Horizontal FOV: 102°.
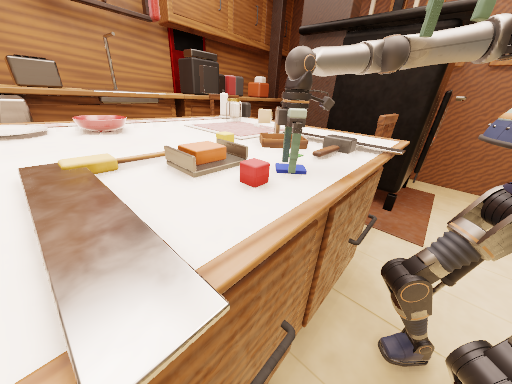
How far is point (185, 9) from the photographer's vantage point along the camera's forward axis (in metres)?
2.179

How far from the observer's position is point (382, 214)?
197.4cm

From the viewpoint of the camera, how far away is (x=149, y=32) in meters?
2.211

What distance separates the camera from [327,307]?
1.081 metres

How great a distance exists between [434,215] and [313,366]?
2.015 metres

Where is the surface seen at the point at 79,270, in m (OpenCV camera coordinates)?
(-0.168, 0.075, 0.198)

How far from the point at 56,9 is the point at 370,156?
2.636 metres

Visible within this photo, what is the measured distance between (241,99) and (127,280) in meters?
2.696

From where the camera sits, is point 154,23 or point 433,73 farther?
point 154,23

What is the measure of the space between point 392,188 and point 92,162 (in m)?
2.245

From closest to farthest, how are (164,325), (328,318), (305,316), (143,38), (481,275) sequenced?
1. (164,325)
2. (305,316)
3. (328,318)
4. (481,275)
5. (143,38)

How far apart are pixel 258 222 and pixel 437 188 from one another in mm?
3387

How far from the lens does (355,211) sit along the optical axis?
2.782 ft

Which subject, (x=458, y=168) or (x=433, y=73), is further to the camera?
(x=458, y=168)

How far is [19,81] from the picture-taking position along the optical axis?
1.361 m

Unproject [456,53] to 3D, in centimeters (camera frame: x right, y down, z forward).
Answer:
(49.9, -34.4, 51.5)

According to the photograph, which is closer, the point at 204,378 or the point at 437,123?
the point at 204,378

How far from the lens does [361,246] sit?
1550 millimetres

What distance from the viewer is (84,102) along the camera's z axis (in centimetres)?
158.0

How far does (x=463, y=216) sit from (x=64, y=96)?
2332 mm

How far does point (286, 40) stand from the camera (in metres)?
3.442

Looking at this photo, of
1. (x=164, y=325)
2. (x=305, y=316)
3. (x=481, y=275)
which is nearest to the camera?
(x=164, y=325)

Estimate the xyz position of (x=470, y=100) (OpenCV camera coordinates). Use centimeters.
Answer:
(248.6, -106.0, 239.9)
